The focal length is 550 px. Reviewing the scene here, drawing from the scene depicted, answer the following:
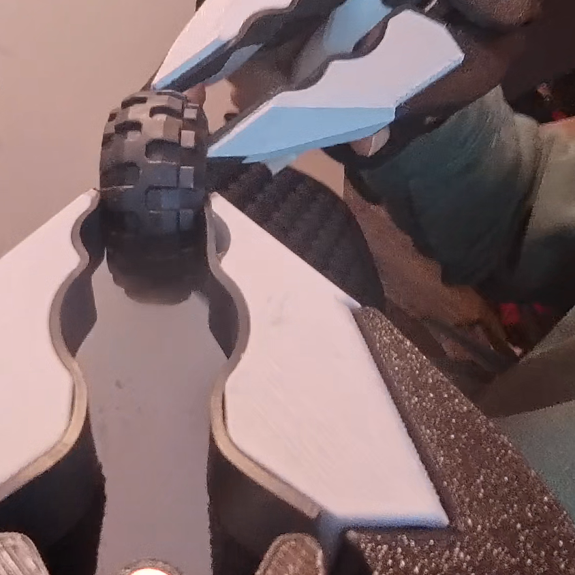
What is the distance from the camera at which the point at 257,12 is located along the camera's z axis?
0.514 ft

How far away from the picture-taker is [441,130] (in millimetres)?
319

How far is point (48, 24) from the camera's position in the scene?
310 millimetres

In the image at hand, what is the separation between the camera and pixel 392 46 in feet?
0.59

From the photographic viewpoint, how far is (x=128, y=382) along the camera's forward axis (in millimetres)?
234

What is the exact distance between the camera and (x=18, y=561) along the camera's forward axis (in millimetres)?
55

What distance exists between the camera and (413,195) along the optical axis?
361 mm
